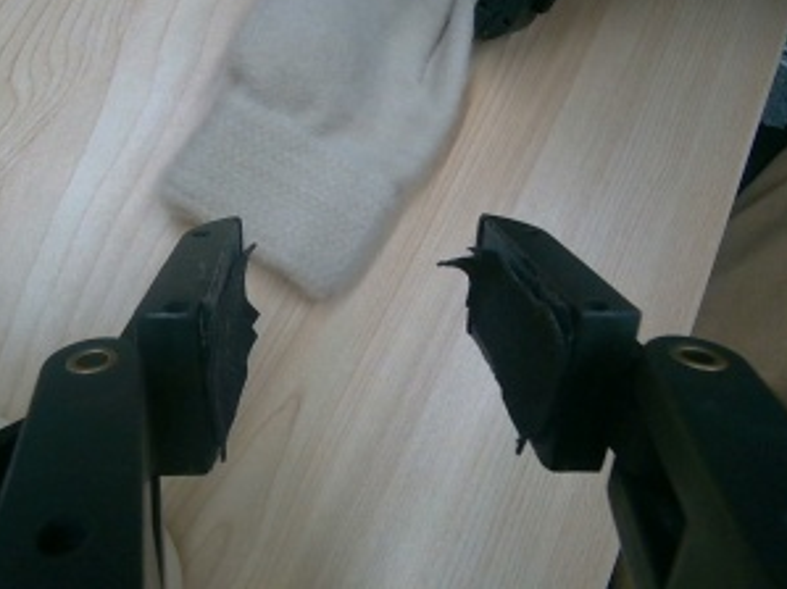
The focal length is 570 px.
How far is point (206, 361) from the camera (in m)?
0.081
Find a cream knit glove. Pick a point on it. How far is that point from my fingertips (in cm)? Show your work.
Where the fingertips would meet: at (372, 283), depth ≈ 11.2 cm
Cream knit glove: at (311, 151), depth ≈ 20.9 cm
Forward = object depth - fingertip depth = 20.9 - 11.2 = 9.7 cm
Right of the fingertips ≈ -1.3 cm
Down from the fingertips ≈ -4.7 cm
Total distance = √(forward² + right² + down²) = √(9.7² + (-1.3)² + (-4.7)²) = 10.9 cm
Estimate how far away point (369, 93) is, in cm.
22.6
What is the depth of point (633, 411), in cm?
7.7
